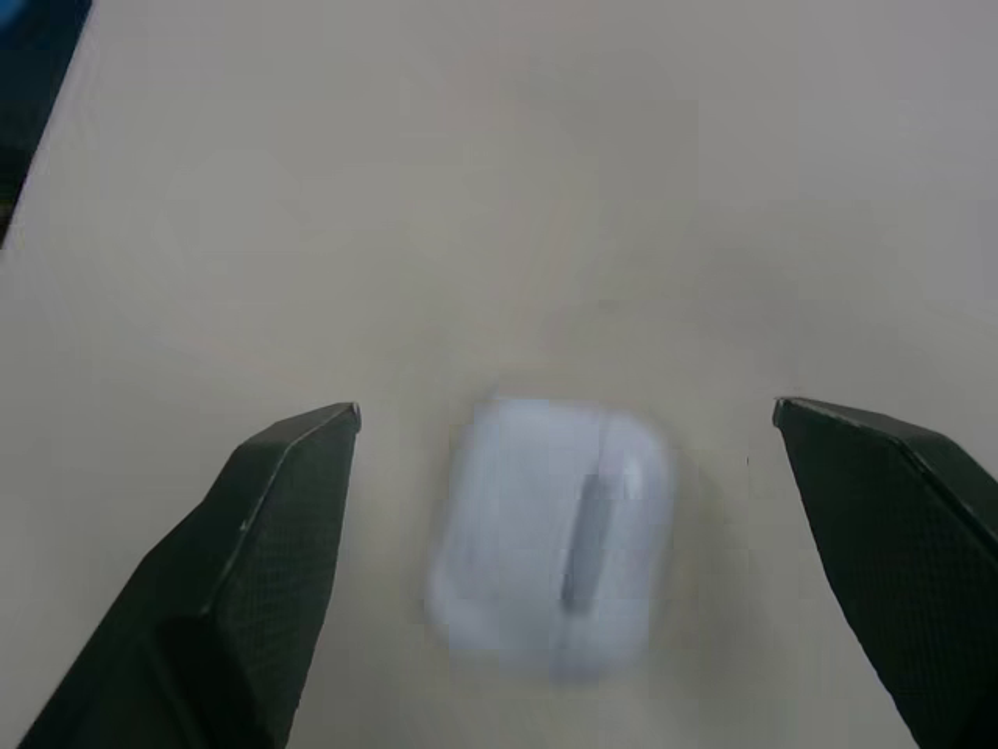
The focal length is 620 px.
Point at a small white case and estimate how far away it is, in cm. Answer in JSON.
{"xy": [549, 537], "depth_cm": 10.3}
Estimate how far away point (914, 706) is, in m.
0.067
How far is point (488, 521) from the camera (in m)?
0.105
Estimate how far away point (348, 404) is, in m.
0.096
